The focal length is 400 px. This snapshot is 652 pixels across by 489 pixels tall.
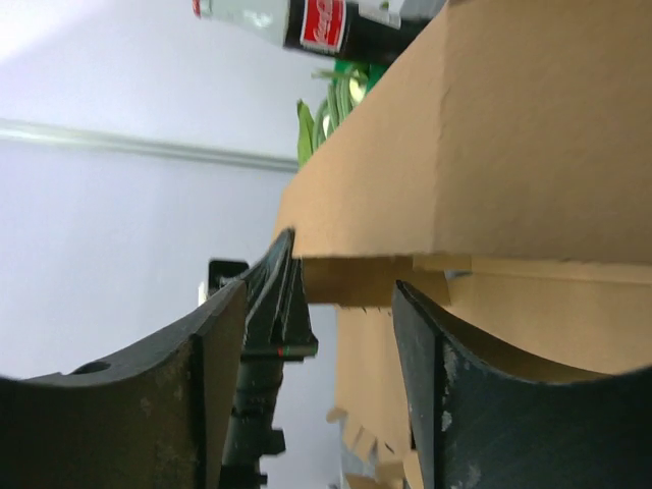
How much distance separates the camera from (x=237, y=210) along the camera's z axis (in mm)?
951

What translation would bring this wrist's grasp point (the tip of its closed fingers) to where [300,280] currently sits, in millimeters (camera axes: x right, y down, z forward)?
(-14, 6, 124)

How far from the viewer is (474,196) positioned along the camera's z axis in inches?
3.04

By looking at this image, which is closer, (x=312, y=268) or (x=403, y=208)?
(x=403, y=208)

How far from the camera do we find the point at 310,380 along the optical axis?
0.844 m

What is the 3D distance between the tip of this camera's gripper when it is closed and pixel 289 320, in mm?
135

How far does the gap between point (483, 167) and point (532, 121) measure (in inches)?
0.47

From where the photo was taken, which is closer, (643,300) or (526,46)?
(526,46)

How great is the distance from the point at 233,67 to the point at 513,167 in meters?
0.787

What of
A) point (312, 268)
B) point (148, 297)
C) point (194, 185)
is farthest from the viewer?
point (194, 185)

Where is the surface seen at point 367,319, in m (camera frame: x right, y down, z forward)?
(0.067, 0.116, 0.625)

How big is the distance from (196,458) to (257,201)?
90.2cm

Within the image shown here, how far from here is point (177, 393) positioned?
0.085 meters

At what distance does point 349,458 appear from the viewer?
2.189 feet

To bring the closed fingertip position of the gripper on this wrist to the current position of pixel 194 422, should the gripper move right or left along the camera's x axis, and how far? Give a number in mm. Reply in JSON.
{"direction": "left", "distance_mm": 29}

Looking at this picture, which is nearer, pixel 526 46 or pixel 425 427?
pixel 526 46

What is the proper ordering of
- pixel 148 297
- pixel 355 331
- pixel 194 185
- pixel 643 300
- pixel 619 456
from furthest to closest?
1. pixel 194 185
2. pixel 148 297
3. pixel 355 331
4. pixel 643 300
5. pixel 619 456

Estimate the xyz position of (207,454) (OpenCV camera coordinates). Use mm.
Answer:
(-31, 56, 105)

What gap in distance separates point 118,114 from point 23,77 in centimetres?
17.3

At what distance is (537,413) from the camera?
0.054m

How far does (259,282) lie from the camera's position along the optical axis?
289mm

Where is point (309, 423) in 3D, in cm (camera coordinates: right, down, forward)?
(-3.1, 36.5, 81.2)

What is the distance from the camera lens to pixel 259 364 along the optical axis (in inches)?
11.65

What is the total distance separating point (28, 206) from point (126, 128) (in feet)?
0.868

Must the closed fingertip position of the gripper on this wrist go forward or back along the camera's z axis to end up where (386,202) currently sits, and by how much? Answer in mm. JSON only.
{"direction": "back", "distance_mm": 38}

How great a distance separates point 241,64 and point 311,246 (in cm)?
66.3

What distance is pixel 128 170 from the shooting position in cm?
91.6
